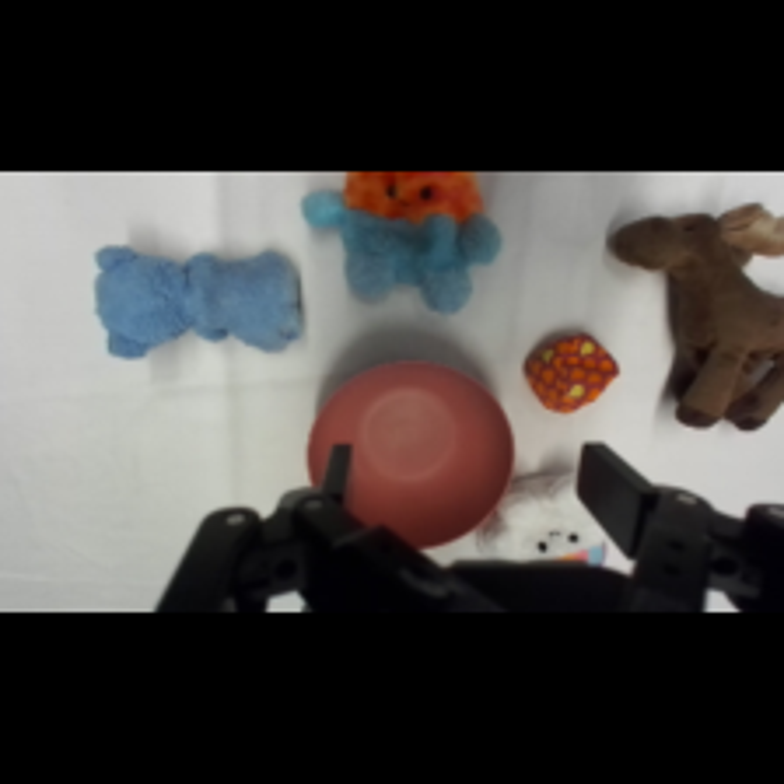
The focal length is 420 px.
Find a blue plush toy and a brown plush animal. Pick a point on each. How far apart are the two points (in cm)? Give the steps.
Blue plush toy: at (145, 302), depth: about 32.2 cm
Brown plush animal: at (729, 330), depth: about 33.2 cm
Offset in the image plane: about 45.3 cm
Depth offset = 33.2 - 32.2 = 1.0 cm
Straight-line distance = sqrt(offset in the image plane^2 + depth offset^2) = sqrt(45.3^2 + 1.0^2) = 45.3 cm
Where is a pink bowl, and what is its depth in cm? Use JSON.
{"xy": [435, 449], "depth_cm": 41.8}
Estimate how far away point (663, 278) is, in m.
0.375
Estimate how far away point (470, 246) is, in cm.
30.6
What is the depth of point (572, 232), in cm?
36.5
